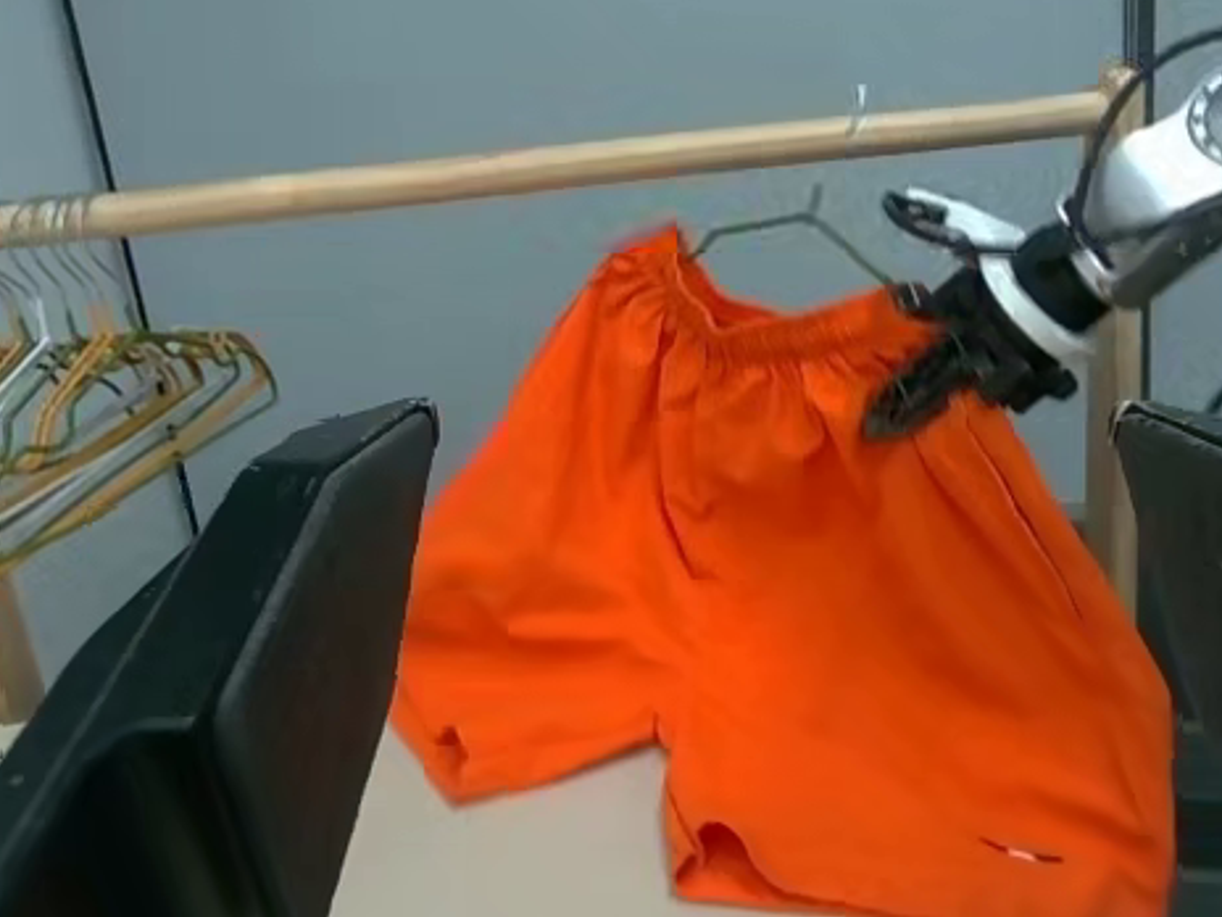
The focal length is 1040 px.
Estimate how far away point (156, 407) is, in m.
0.721
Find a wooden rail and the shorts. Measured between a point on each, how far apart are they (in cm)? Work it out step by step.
Wooden rail: at (496, 172), depth ≈ 67.6 cm
Shorts: at (809, 591), depth ≈ 59.2 cm
Difference across the image ≈ 32.0 cm
Depth difference = 67.6 - 59.2 = 8.4 cm
Total distance = sqrt(difference across the image^2 + depth difference^2) = sqrt(32.0^2 + 8.4^2) = 33.1 cm
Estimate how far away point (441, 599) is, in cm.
59.8
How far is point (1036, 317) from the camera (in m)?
0.470
